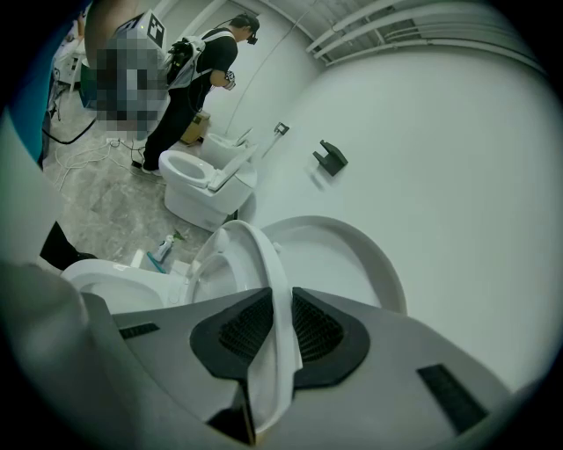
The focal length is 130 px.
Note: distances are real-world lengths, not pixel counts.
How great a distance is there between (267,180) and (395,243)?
3.455 ft

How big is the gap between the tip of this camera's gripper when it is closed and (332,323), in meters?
0.06

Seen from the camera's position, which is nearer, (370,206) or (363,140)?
(370,206)

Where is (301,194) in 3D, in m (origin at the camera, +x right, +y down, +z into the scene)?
(0.100, -0.156, 0.715)

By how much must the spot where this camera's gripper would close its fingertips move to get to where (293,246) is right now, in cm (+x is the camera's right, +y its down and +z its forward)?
(2.8, -0.5, 15.6)

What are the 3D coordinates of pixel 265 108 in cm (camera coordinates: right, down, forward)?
(-30.2, -193.4, 181.2)

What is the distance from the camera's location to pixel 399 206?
0.32m

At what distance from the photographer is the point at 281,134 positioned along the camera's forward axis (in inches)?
55.28

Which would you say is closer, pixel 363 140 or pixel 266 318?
pixel 266 318

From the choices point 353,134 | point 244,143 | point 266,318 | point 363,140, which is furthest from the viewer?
point 244,143

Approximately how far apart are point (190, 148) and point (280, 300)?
8.102ft

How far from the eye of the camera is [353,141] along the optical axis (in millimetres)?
555

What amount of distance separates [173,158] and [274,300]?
1.18m

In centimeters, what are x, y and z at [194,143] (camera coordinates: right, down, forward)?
(-149.6, -134.6, 180.1)

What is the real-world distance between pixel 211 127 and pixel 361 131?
2.51 m

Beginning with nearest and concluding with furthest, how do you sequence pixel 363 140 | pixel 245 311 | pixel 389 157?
pixel 245 311, pixel 389 157, pixel 363 140

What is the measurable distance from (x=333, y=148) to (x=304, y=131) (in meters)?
0.68

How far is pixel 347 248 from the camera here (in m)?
0.20

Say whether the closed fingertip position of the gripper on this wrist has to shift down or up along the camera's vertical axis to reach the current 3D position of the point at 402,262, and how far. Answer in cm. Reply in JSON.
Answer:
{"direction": "down", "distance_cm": 5.0}

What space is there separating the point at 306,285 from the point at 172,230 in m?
1.12

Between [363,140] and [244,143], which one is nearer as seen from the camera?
[363,140]

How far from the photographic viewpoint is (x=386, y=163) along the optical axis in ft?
1.29

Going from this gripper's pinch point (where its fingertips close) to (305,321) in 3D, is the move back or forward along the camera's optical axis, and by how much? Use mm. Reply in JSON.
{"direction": "back", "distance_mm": 22}

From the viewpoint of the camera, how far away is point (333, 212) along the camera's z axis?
1.668 ft

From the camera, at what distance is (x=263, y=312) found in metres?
0.09

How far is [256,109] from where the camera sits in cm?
181.1

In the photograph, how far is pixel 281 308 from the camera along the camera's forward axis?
9.9 centimetres
